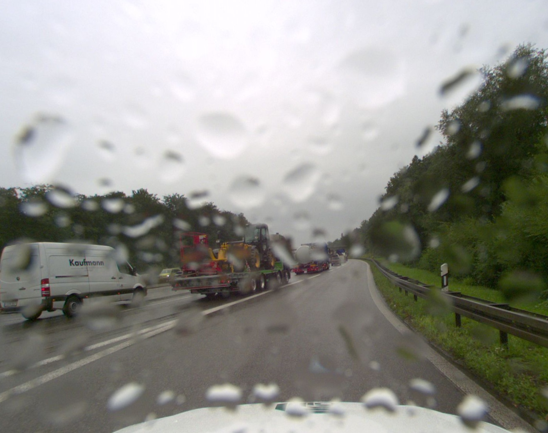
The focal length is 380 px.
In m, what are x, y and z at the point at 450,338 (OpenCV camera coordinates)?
(2.92, 1.98, 5.87)

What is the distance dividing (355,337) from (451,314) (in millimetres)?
2672

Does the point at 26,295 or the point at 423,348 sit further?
the point at 26,295

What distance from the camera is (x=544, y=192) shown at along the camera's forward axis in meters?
11.8

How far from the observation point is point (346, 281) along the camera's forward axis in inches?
915

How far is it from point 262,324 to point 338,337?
2.26 metres

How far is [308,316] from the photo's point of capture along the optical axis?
31.6 ft

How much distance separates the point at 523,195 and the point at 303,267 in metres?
26.9

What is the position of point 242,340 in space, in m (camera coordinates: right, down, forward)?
(-0.56, 2.29, 6.91)

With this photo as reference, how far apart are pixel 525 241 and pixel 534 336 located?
9.79 meters

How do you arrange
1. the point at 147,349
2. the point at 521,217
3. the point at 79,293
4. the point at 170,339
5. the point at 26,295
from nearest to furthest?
the point at 147,349 < the point at 170,339 < the point at 521,217 < the point at 26,295 < the point at 79,293

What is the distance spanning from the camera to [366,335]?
6.95 meters

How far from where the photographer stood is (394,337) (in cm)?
690

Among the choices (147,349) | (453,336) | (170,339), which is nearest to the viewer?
(453,336)

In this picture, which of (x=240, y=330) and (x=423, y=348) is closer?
(x=423, y=348)

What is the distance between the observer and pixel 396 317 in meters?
9.24

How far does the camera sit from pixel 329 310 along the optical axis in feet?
35.6

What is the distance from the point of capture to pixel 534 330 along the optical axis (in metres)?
3.97

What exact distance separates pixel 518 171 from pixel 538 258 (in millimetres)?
17488

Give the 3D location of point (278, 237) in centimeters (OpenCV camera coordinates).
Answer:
(39, 137, 2361)

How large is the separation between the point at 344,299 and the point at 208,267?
615 centimetres

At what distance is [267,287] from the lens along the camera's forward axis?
20.2 m

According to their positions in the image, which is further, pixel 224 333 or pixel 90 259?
pixel 90 259
